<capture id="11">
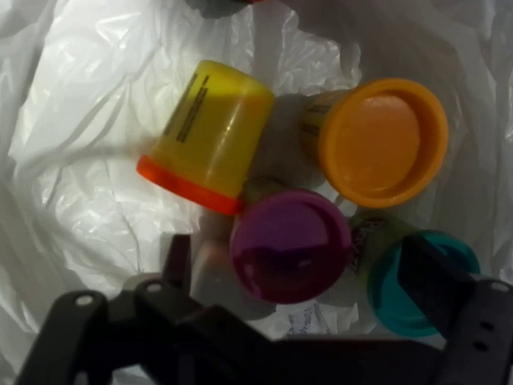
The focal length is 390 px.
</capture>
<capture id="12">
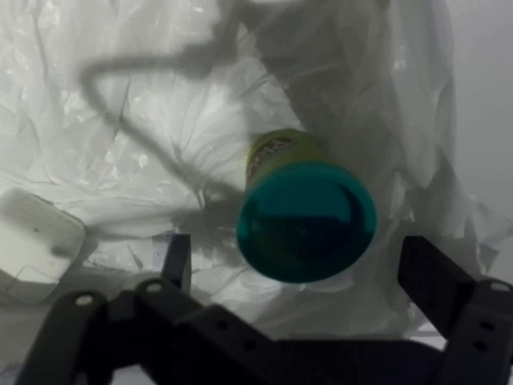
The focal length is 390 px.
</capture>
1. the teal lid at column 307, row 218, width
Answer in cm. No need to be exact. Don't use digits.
five centimetres
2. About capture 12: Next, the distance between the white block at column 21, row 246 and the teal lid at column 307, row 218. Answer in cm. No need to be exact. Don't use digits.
thirteen centimetres
